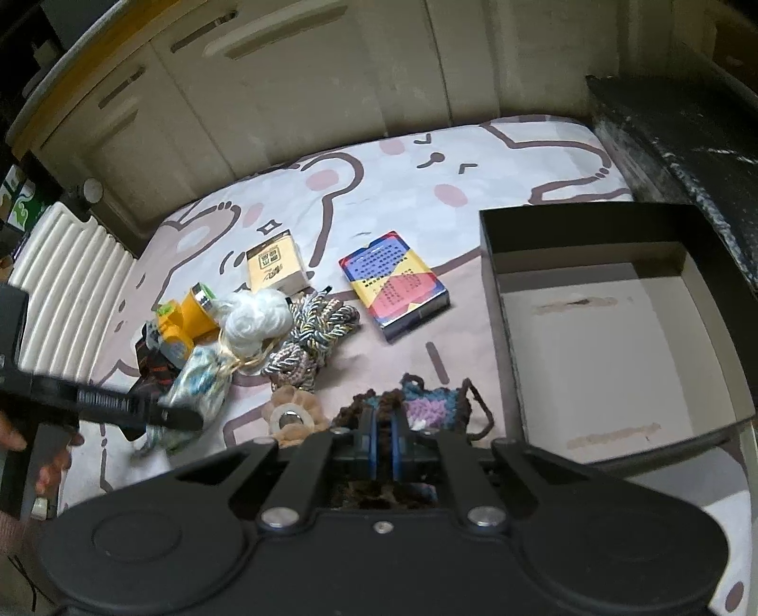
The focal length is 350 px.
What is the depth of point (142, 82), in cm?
31.8
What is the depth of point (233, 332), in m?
0.266
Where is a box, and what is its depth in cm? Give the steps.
Position in the image: (393, 283)
Edges: (363, 302), (424, 263)
Apparent size = sqrt((424 - 363)**2 + (302 - 263)**2) = 72 px
Physical size ~ 5.9 cm
Depth = focal length * physical size / apparent size = 350 * 5.9 / 72 = 28.7 cm
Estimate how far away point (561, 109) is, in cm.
38.2
